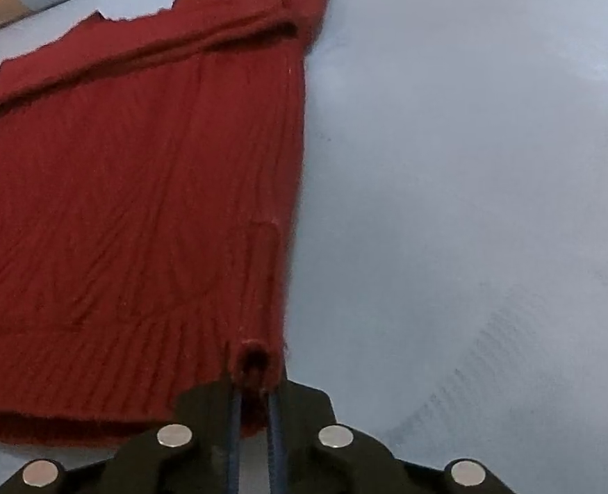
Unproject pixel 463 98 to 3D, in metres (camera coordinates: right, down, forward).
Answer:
(0.123, -0.111, 0.296)

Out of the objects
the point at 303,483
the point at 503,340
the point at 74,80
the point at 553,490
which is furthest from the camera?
the point at 74,80

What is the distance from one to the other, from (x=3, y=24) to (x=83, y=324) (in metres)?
0.935

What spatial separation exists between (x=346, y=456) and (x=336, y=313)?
0.133m

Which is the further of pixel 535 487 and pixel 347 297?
pixel 347 297

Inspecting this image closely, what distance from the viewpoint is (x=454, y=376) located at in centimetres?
17.9

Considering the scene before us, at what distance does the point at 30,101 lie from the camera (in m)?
0.374

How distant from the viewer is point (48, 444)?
0.547 ft

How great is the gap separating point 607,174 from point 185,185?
28.2cm

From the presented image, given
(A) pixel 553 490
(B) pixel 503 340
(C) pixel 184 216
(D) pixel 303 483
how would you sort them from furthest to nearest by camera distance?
(C) pixel 184 216, (B) pixel 503 340, (A) pixel 553 490, (D) pixel 303 483

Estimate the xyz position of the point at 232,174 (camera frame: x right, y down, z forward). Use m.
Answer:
(-0.043, -0.044, 0.257)

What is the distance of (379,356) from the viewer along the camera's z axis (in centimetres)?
19.0

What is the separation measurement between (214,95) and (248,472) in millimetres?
262

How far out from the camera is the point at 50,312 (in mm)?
207

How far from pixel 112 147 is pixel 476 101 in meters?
0.275

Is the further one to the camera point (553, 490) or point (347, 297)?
point (347, 297)

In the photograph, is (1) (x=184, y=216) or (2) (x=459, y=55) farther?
(2) (x=459, y=55)

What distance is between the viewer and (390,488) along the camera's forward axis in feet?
0.212

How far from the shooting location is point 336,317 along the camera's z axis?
0.204 metres

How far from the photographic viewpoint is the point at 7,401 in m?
0.172

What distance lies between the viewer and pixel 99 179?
27.0 centimetres

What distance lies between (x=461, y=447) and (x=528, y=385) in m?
0.042

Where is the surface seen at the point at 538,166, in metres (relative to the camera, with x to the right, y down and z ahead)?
(0.154, -0.052, 0.247)
